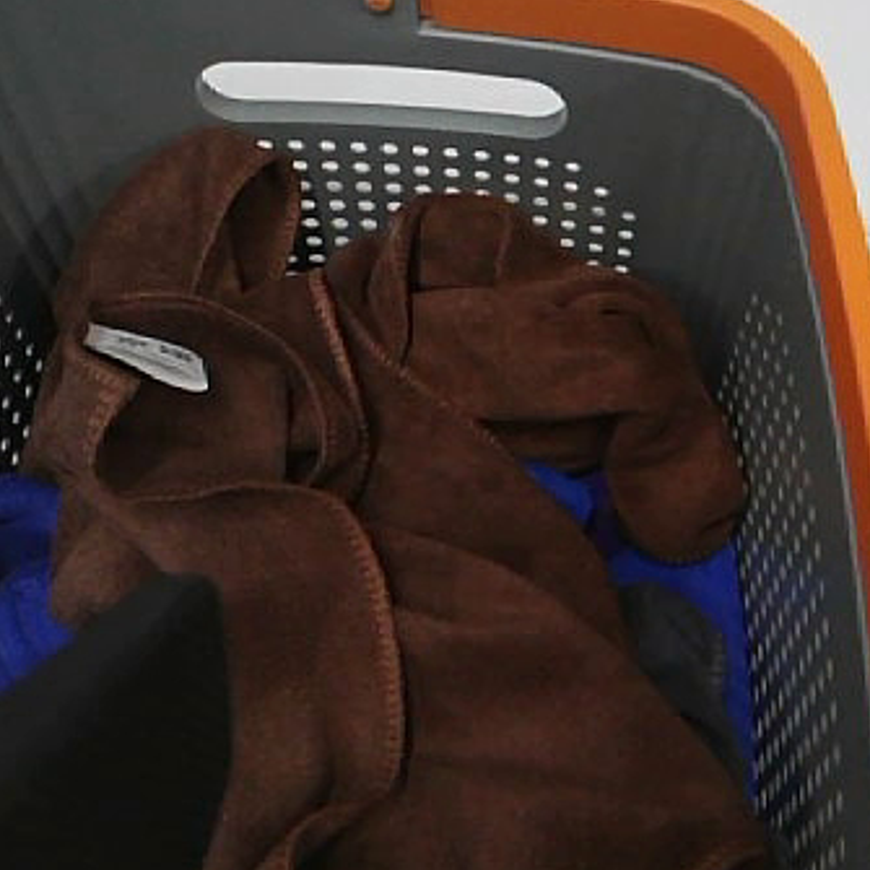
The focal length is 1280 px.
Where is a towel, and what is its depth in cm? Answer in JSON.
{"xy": [416, 619], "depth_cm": 35.5}
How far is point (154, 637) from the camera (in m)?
0.101
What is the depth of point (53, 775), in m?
0.085
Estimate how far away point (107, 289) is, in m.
0.397
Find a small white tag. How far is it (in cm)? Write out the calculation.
Position in the image: (149, 357)
Endpoints: (86, 330), (209, 379)
Size in pixels = sqrt((209 - 86)^2 + (379 - 330)^2) = 132 px
Real size ≈ 3.6 cm
Distance from the camera = focal length * real size / size in pixels = 1280 * 3.6 / 132 = 34.9 cm
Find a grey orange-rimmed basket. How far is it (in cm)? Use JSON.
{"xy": [847, 411], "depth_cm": 31.1}
